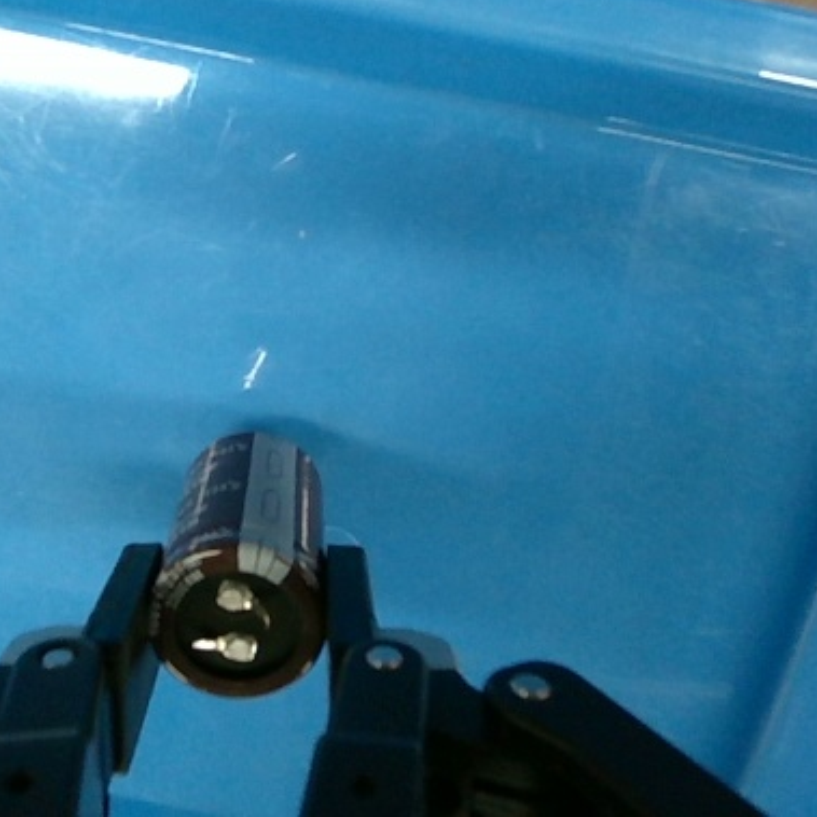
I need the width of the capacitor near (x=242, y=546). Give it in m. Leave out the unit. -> 0.026
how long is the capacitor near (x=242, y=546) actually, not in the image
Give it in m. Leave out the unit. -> 0.049
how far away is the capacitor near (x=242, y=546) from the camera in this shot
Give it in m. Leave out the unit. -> 0.132
